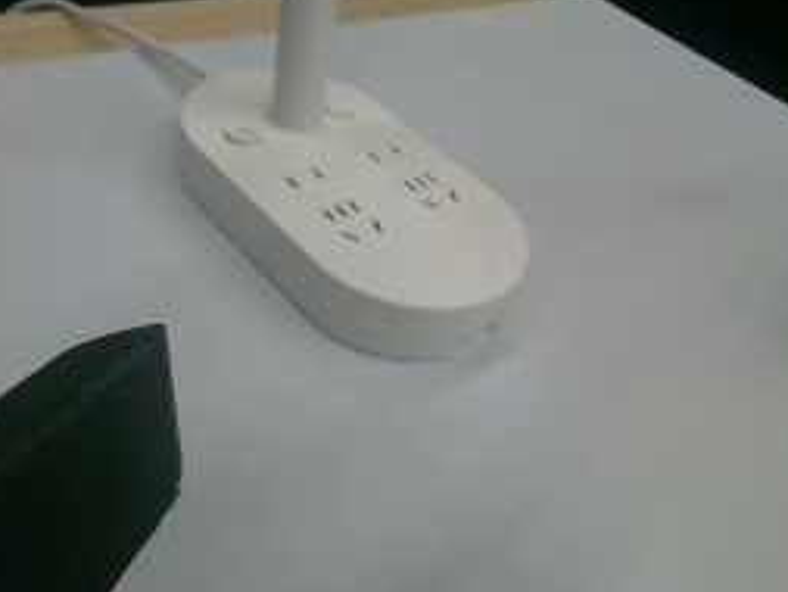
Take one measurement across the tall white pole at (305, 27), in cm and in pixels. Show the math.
Real size ≈ 2.2 cm
Opposite edges: (278, 26), (334, 30)
Apparent size = √((334 - 278)² + (30 - 26)²) = 56 px
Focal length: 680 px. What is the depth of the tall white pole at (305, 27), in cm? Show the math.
Distance from the camera = focal length · real size / apparent size = 680 · 2.2 / 56 = 26.7 cm
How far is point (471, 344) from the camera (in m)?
0.28
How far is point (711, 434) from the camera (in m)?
0.27
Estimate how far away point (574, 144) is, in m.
0.42
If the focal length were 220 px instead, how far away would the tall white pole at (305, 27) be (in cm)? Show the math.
Distance from the camera = focal length · real size / apparent size = 220 · 2.2 / 56 = 8.6 cm
